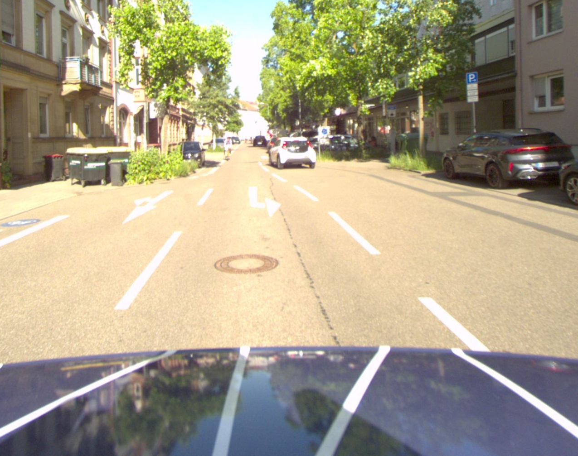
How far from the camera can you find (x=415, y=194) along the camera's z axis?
466 inches

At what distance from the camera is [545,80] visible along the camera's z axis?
1585cm

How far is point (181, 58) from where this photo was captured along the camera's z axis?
49.8ft

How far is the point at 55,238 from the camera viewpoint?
7321 millimetres

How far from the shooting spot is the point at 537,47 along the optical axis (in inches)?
615

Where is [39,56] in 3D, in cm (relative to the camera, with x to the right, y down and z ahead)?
(-1025, -689, 1491)

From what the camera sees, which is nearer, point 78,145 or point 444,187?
point 444,187

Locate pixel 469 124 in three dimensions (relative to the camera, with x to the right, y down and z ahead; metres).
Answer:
(11.18, -6.58, 26.50)

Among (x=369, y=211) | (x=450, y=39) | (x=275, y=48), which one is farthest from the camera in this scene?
(x=275, y=48)

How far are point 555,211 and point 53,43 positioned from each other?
18018 millimetres

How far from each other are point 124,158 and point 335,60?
42.2 feet

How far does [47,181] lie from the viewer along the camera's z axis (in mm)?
14916

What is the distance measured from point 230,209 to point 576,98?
12563mm

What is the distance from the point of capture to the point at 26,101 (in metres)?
13.5

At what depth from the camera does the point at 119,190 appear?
13.9 metres

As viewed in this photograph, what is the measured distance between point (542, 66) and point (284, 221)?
13471 mm

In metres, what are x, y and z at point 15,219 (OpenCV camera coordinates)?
(-6.40, -0.16, 9.16)

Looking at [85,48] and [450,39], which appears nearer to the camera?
[450,39]

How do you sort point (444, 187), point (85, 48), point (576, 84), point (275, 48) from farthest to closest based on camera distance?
point (275, 48), point (85, 48), point (576, 84), point (444, 187)

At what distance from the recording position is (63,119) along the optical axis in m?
16.6

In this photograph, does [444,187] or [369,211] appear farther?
[444,187]

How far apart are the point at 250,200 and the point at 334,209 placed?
2.48m

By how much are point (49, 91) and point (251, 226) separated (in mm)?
12883
